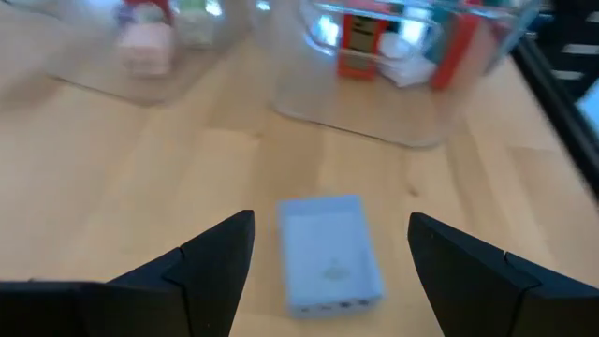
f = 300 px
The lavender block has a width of 4.5 cm.
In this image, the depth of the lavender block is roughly 14.9 cm.
